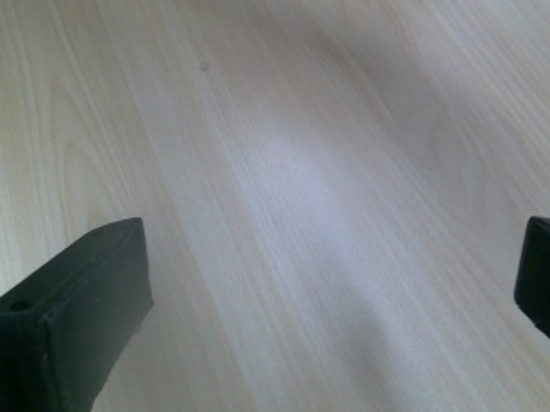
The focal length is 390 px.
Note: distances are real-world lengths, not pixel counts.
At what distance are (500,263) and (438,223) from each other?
0.109 feet

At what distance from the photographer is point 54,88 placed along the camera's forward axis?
0.217 metres

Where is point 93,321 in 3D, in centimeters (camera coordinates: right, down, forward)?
(-3.3, 2.1, 7.2)

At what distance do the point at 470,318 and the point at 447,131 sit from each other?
0.096m

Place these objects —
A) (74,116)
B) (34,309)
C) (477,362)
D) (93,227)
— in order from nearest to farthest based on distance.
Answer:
(34,309)
(477,362)
(93,227)
(74,116)

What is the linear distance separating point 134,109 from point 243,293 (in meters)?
0.115

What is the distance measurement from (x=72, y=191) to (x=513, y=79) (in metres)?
0.243

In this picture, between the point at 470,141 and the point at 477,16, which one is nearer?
the point at 470,141

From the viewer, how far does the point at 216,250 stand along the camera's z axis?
18.2 centimetres

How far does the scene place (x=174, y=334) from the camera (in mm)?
170

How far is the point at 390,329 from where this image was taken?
0.547 ft

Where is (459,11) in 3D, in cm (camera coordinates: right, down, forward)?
(11.3, -11.9, 23.0)

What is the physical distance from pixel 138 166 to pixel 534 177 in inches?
7.90

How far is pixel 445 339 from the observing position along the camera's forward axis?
16.4cm

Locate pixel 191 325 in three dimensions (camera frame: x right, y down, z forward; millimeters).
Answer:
(-36, 52, 171)

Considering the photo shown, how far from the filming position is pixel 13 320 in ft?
0.192

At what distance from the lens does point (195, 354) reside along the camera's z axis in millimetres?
166

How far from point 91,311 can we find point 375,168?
154mm

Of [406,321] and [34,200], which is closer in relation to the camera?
[406,321]

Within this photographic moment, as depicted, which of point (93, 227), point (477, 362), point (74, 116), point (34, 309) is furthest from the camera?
point (74, 116)

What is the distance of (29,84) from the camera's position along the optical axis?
0.718ft

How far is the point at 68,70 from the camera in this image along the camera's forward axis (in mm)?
221

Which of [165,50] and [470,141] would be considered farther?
[165,50]
